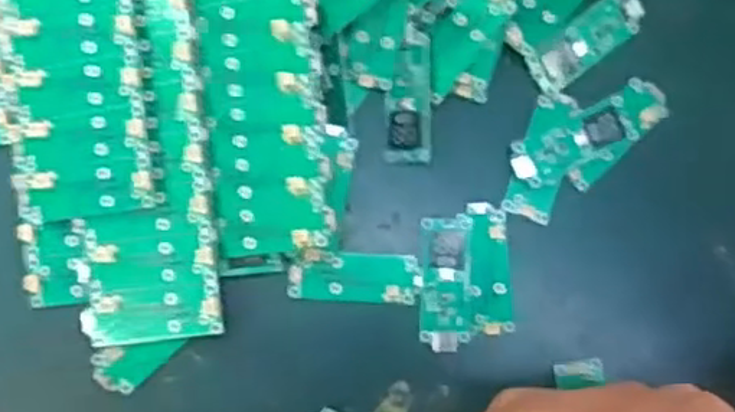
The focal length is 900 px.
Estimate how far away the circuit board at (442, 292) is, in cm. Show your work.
Endpoints: (442, 219), (446, 353)
Real span ≈ 5.2 cm
Span in the image = √((446 − 442)² + (353 − 219)²) = 134 px
Depth = focal length × real span / span in the image = 900 × 5.2 / 134 = 34.9 cm
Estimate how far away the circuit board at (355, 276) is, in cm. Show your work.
Endpoints: (288, 273), (422, 281)
Real span ≈ 5.2 cm
Span in the image = √((422 − 288)² + (281 − 273)²) = 134 px
Depth = focal length × real span / span in the image = 900 × 5.2 / 134 = 34.9 cm
